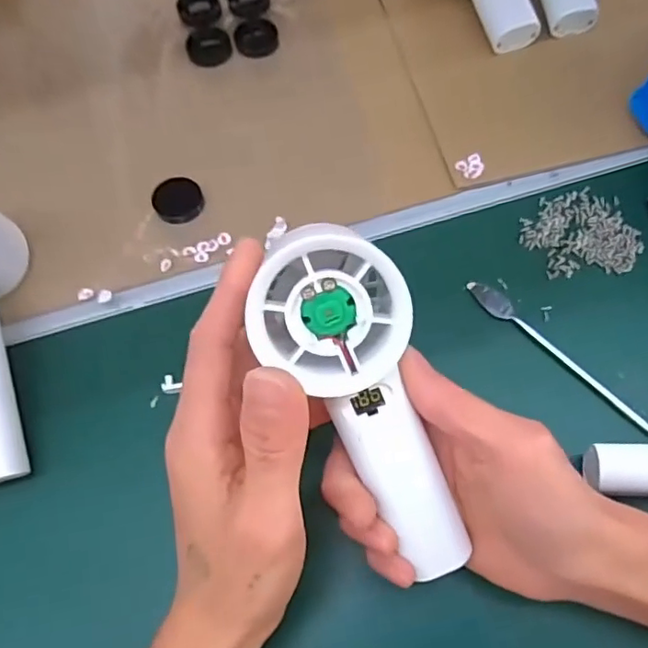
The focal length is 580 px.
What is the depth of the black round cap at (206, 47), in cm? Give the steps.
Edge pixels: (185, 47), (232, 47)
Physical span ≈ 3.3 cm
Span in pixels = 232 - 185 = 47 px
Distance = focal length * physical span / span in pixels = 580 * 3.3 / 47 = 40.7 cm
